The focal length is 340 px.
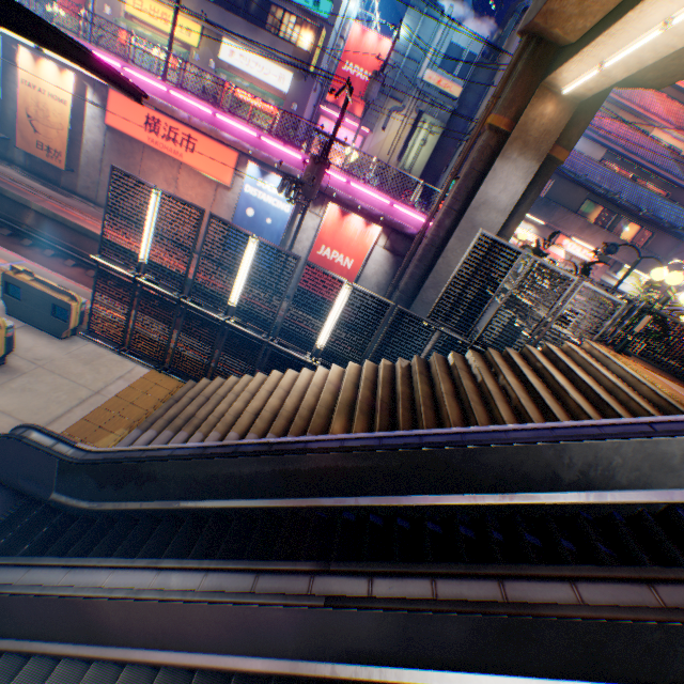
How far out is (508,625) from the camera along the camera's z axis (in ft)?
8.90

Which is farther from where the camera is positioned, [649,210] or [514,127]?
[649,210]

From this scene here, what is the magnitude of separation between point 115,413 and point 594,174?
3034 centimetres

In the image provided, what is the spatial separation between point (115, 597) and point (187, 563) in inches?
26.8

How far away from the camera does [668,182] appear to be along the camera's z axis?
2508 cm

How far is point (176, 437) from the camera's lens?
720 cm

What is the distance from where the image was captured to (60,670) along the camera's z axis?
150 inches

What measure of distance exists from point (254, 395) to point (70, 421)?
3991 mm

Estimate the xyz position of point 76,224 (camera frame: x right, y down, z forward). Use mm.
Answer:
(-12474, -5496, 16062)

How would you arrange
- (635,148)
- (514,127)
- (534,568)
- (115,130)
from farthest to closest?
(635,148), (115,130), (514,127), (534,568)

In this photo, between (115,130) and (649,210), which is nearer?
(115,130)

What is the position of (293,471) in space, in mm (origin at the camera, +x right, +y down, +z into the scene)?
(-711, 1900, 5004)

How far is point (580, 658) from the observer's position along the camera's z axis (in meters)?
2.74

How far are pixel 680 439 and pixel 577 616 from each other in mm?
2760

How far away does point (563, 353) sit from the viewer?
7.93 m

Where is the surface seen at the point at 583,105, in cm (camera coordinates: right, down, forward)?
(853, -838, 1210)

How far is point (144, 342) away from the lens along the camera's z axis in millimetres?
10922

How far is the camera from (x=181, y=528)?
5348mm

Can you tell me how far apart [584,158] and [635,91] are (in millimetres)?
7273

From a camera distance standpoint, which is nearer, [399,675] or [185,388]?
[399,675]

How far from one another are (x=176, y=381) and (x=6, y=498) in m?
4.54

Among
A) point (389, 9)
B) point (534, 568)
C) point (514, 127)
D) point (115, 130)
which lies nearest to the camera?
point (534, 568)

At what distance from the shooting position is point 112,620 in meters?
3.53
